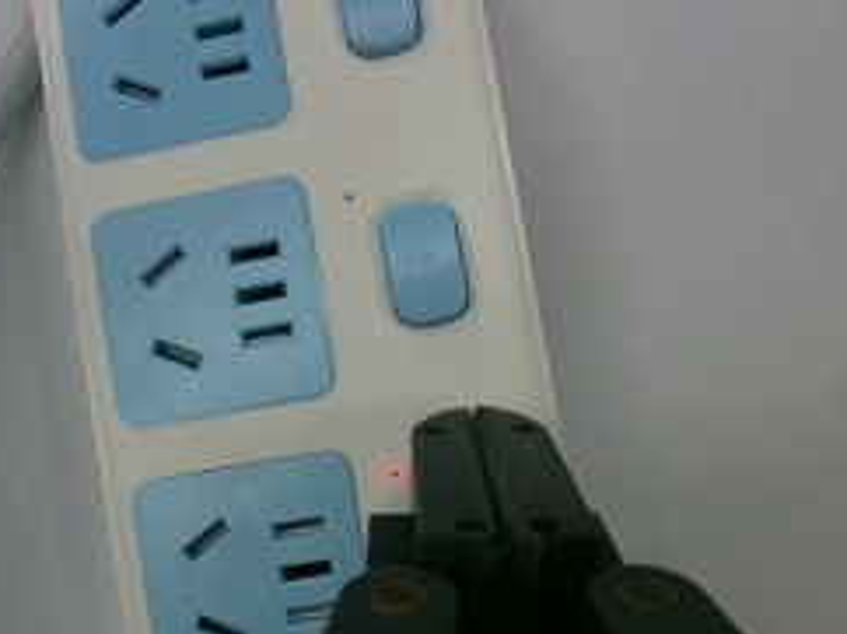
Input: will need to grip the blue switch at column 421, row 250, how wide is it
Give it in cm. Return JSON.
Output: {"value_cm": 1.1}
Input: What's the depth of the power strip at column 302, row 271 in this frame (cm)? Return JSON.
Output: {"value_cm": 11.5}
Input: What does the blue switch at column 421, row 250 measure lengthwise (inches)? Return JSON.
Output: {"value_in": 0.7}
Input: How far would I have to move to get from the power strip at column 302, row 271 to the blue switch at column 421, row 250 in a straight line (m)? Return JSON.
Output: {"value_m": 0.018}
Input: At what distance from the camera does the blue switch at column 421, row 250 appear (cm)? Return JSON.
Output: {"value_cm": 11.3}
